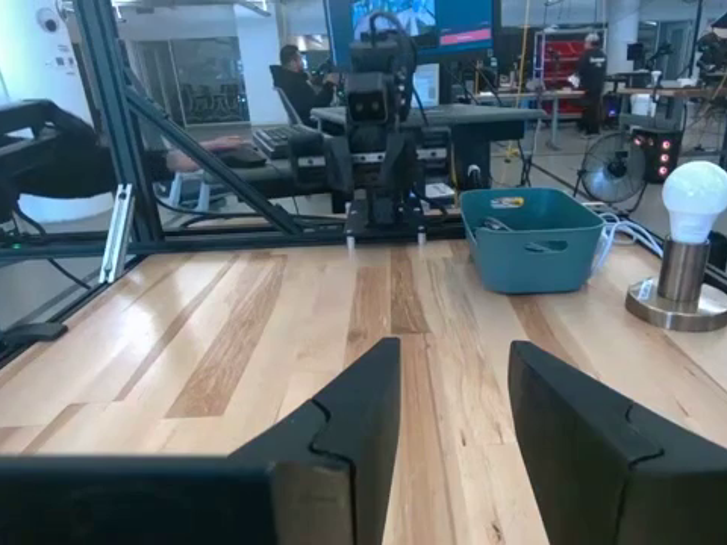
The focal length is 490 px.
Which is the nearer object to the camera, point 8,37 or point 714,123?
point 8,37

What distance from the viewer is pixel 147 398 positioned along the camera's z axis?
42.1 cm

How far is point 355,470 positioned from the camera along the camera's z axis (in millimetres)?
60

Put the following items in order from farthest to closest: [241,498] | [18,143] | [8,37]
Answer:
[8,37] > [18,143] > [241,498]

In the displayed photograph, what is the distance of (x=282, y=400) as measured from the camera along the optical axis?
404mm

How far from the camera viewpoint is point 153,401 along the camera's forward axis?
0.42 metres

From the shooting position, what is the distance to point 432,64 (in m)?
1.07

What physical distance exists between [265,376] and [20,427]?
18.3cm

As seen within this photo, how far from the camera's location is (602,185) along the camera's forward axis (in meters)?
3.82

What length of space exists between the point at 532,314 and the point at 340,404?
0.47 meters

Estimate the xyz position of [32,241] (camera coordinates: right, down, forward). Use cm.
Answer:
(-50.7, -4.8, 80.7)

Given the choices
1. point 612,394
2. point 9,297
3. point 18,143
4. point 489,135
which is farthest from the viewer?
point 489,135

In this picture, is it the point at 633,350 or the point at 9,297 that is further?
the point at 9,297

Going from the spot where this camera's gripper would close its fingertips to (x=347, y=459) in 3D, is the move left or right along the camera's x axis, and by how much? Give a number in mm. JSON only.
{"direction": "left", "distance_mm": 23}

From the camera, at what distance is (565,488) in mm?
74

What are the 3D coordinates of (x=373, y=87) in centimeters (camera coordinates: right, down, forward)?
(1.2, -20.3, 54.0)

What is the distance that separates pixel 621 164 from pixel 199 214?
379.9cm

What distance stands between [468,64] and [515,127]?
0.23 metres

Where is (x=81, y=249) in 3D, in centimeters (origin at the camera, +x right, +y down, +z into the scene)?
(-42.3, -3.5, 78.3)

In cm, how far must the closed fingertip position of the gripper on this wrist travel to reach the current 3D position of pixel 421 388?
30.5

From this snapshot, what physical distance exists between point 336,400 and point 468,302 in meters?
0.48

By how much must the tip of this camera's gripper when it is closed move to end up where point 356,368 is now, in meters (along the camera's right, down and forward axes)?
(-0.022, -0.002, -0.018)

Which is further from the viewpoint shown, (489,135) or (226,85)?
(226,85)

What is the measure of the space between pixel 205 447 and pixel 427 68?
3.243ft

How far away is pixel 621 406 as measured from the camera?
0.231ft

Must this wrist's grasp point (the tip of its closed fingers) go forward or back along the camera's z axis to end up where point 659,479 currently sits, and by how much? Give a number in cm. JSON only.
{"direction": "back", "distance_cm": 5.7}

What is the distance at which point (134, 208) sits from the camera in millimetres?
743
